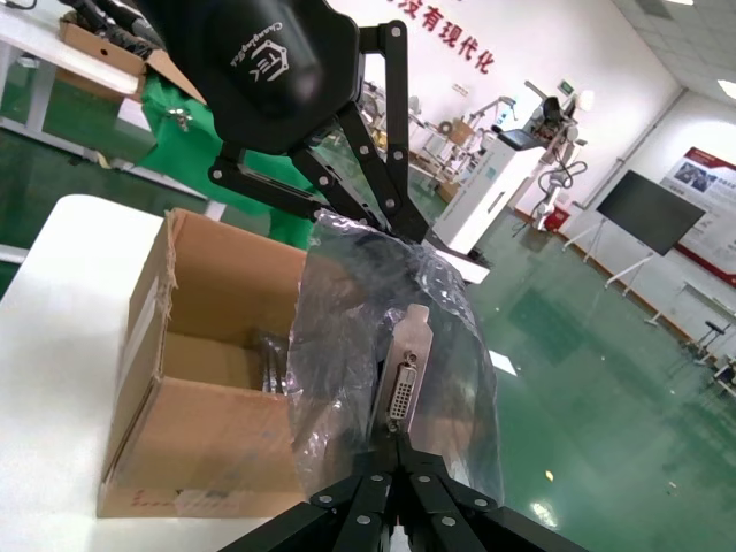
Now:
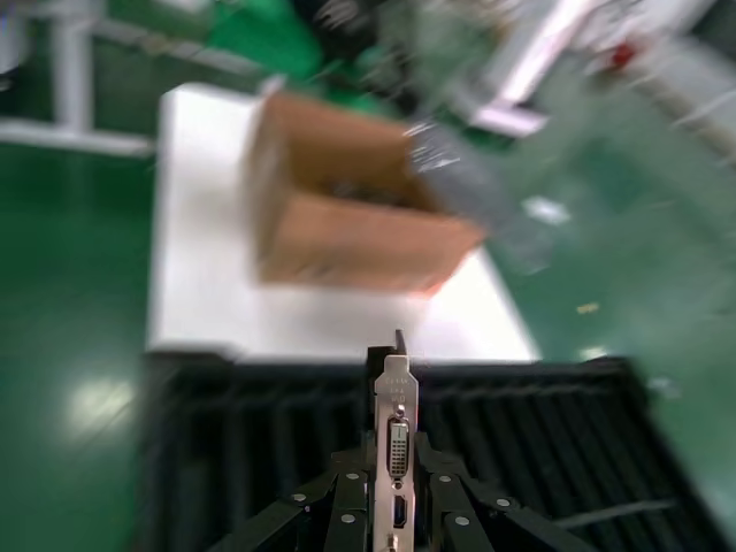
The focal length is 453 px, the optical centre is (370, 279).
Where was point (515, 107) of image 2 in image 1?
[462, 257]
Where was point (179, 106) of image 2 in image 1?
[64, 218]
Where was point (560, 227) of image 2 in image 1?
[510, 380]
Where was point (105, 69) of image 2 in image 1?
[31, 176]
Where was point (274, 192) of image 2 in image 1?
[144, 363]
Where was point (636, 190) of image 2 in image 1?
[576, 344]
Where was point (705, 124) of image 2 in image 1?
[629, 285]
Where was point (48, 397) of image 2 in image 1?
out of view
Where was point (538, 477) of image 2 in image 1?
out of view
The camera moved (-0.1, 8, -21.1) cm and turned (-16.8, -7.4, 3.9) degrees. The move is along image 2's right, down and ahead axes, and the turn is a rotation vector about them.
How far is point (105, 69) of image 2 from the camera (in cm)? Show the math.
Same point in image 1: (31, 176)
Lens distortion: small
Corrected for the turn = (31, 176) rotated by (16.8, 7.4, -3.9) degrees = (75, 62)
Shift in x = 75 − 105 = -30 px
Pixels from centre = 75 − 370 = -295 px
Depth = (focal length × move right − pixels from centre × move ahead) ÷ shift = (453 × (-0.1) − (-295) × (-21.1)) ÷ (-30) = (-45.3 − 6224.5) ÷ (-30) = -6269.8 ÷ (-30) = 209.0 cm
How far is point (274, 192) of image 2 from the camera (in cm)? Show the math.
Same point in image 1: (144, 363)
Lens distortion: small
Corrected for the turn = (144, 363) rotated by (16.8, 7.4, -3.9) degrees = (217, 240)
Shift in x = 217 − 274 = -57 px
Pixels from centre = 217 − 370 = -153 px
Depth = (focal length × move right − pixels from centre × move ahead) ÷ shift = (453 × (-0.1) − (-153) × (-21.1)) ÷ (-57) = (-45.3 − 3228.3) ÷ (-57) = -3273.6 ÷ (-57) = 57.4 cm
